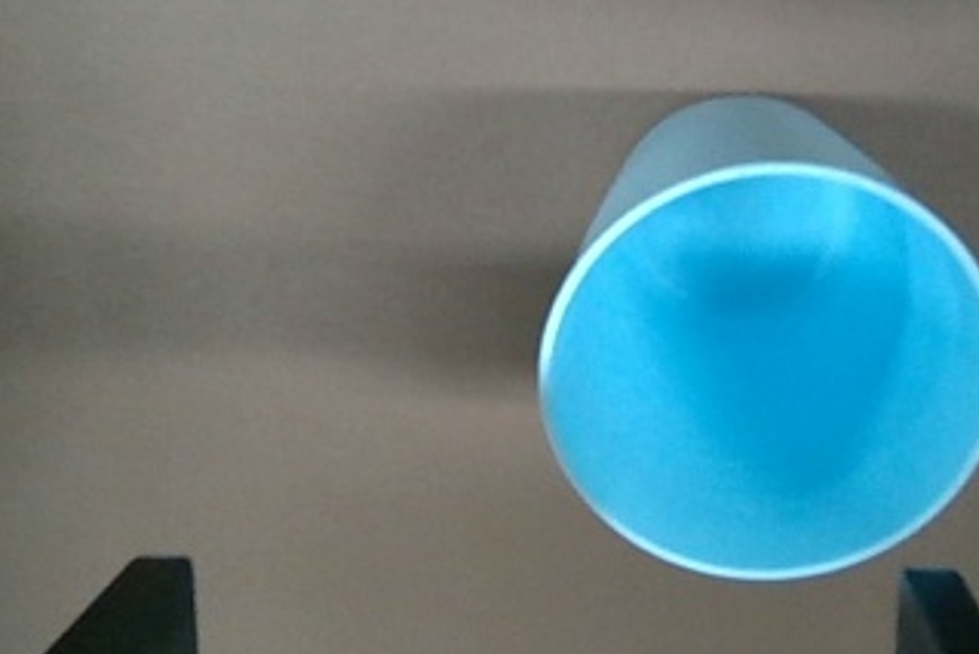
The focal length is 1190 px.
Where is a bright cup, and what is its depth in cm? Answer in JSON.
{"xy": [774, 339], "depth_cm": 27.1}
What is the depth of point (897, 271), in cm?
24.9
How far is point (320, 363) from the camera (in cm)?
28.8
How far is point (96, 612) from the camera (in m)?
0.133
